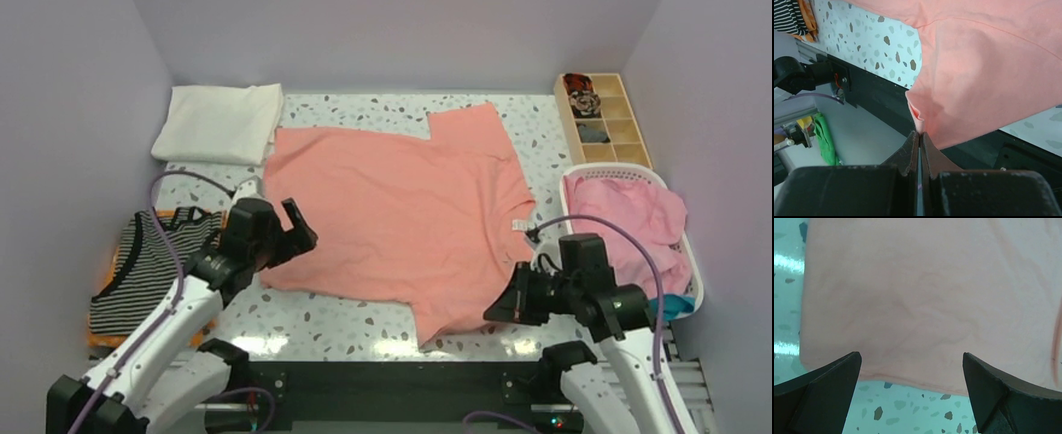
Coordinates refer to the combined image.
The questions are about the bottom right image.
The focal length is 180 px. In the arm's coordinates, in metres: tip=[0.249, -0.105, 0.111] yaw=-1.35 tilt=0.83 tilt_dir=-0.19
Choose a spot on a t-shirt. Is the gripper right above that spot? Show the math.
T-shirt: at (927, 298)
Going straight down, the gripper lands at: (884, 338)
Gap right in the picture: about 0.066 m
Gap up in the picture: about 0.056 m
Picture right, in the arm's axes = (cos(yaw), sin(yaw)) = (cos(-1.35), sin(-1.35)) = (0.219, -0.976)
Picture up, in the arm's axes = (-sin(yaw), cos(yaw)) = (0.976, 0.219)
Move = gap right * picture right + gap up * picture up = 0.066 * (0.219, -0.976) + 0.056 * (0.976, 0.219) = (0.069, -0.052) m
New position = tip + move = (0.249, -0.105) + (0.069, -0.052) = (0.318, -0.157) m
Length of the move = sqrt(0.069^2 + (-0.052)^2) = 0.086 m
Lined up (within 0.02 m)? 0.086 >= 0.02, so no
